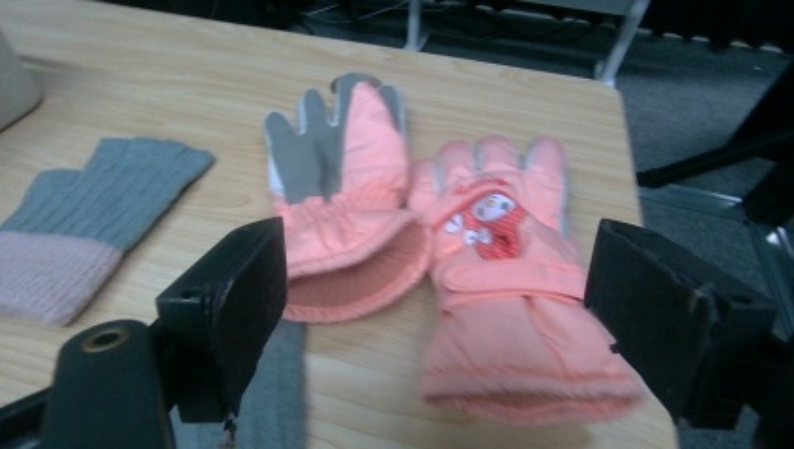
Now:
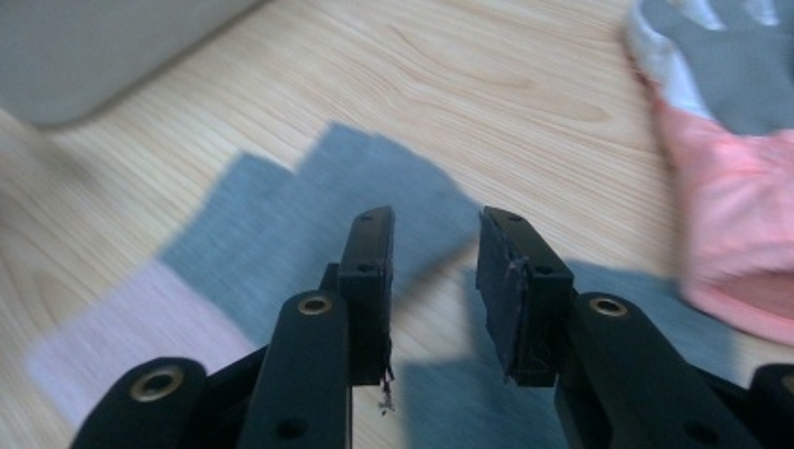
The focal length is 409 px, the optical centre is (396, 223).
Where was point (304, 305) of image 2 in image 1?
on the gripper
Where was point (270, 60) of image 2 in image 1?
out of view
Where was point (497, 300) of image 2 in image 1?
on the gripper
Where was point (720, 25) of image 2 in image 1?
[304, 130]
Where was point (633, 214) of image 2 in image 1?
hidden
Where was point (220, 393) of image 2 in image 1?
on the gripper
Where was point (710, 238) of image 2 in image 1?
hidden
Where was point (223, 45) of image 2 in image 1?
out of view
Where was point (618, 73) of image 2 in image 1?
[263, 167]
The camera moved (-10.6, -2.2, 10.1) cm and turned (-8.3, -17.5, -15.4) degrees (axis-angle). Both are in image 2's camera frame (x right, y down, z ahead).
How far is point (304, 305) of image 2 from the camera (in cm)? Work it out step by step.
In image 1: it moves with the camera, so can't triangulate
Depth by eye ≈ 6.8 cm
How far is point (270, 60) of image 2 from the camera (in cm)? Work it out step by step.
In image 1: out of view, so can't triangulate
Depth by eye ≈ 24.7 cm
